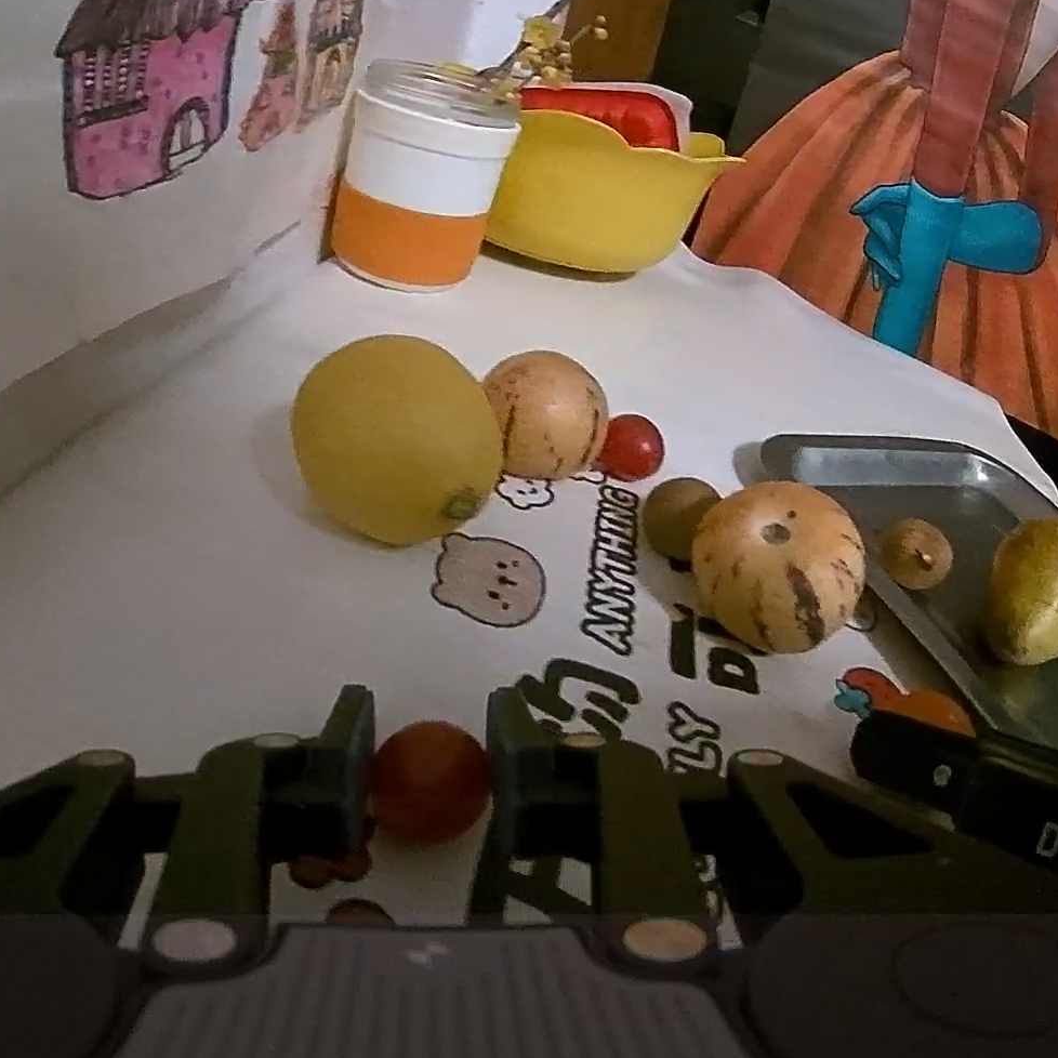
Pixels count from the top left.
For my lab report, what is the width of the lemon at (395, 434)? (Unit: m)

0.053 metres wide.

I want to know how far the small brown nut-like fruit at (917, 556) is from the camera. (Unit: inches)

Maybe 10.1 inches.

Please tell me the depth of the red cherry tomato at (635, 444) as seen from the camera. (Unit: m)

The red cherry tomato at (635, 444) sits about 0.279 metres away.

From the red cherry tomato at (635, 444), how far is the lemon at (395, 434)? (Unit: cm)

11.3 centimetres

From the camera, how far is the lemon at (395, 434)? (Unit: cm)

Depth: 20.2 centimetres.

